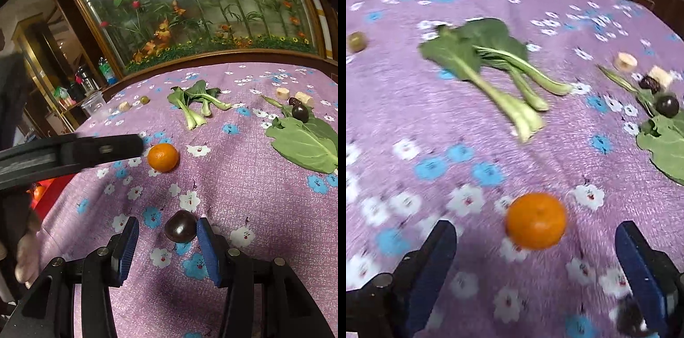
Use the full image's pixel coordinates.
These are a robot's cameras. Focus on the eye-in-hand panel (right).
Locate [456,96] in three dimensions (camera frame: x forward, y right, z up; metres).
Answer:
(0.240, -0.055, 0.066)

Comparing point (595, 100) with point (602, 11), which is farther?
point (602, 11)

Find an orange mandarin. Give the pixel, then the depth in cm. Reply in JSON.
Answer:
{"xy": [536, 220], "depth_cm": 15.3}

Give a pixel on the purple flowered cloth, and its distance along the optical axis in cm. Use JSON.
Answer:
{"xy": [404, 119], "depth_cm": 21.6}

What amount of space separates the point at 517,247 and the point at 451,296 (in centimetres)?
5.3

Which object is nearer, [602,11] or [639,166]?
[639,166]

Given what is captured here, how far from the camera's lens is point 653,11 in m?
1.132

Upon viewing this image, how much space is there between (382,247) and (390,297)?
9.6 cm

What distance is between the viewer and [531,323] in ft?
0.468

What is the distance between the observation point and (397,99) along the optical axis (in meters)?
0.228

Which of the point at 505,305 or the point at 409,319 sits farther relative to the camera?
the point at 505,305

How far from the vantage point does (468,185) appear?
0.190m

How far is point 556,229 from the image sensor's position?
155 millimetres

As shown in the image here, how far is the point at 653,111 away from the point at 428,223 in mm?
256

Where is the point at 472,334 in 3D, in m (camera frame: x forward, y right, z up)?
(0.134, -0.026, -0.094)

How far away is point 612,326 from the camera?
14.4 cm

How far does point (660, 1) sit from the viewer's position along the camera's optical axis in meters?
1.071

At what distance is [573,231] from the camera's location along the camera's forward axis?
0.568ft

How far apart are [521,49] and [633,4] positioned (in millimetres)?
444
